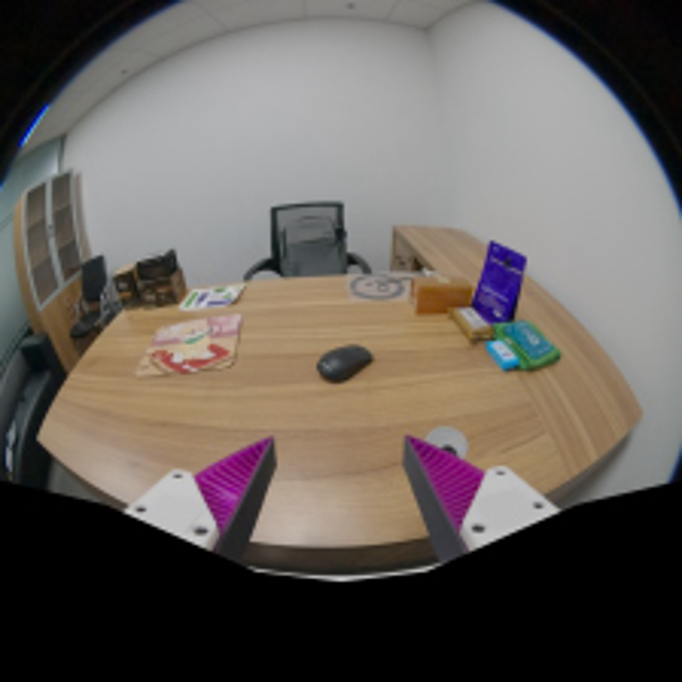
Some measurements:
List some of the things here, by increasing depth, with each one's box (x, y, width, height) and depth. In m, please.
- black computer mouse: [317, 344, 57, 40], 0.463 m
- green wipes packet: [493, 320, 67, 51], 0.470 m
- blue small box: [487, 341, 31, 30], 0.487 m
- purple pouch bag: [472, 241, 55, 82], 0.577 m
- orange cardboard box: [411, 277, 61, 37], 0.613 m
- black mesh office chair: [244, 201, 127, 79], 1.317 m

